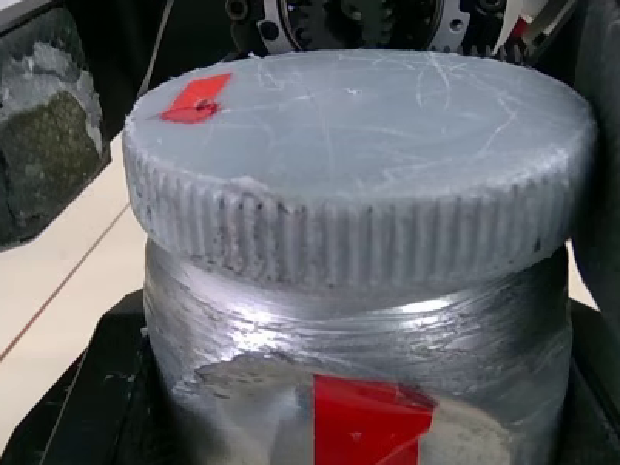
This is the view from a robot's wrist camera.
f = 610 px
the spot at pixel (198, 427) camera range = 6.6 centimetres
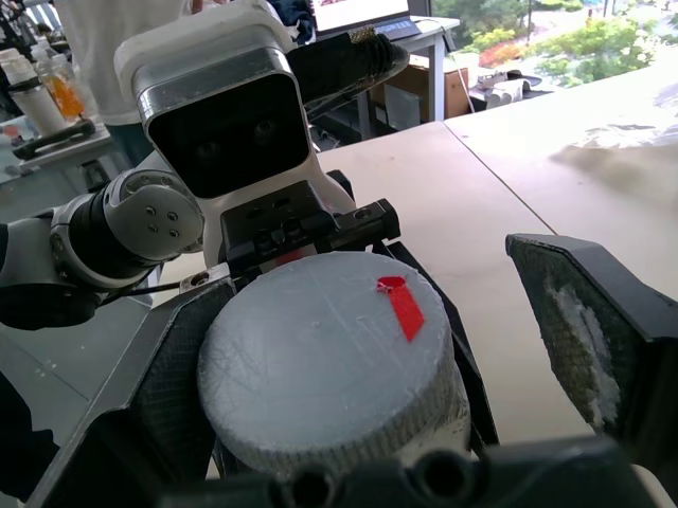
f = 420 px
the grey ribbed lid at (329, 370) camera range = 7.6 centimetres
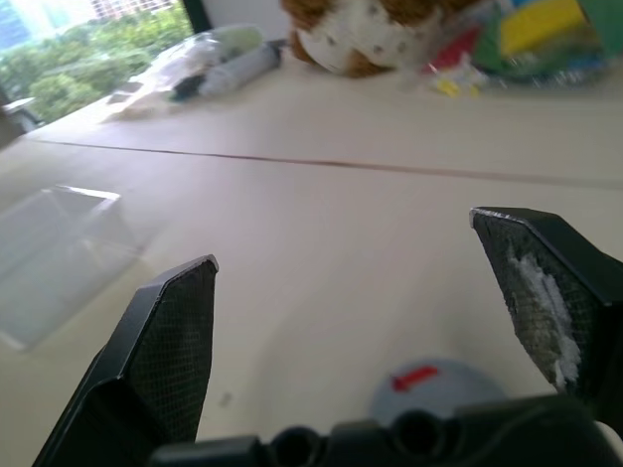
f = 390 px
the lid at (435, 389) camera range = 12.5 centimetres
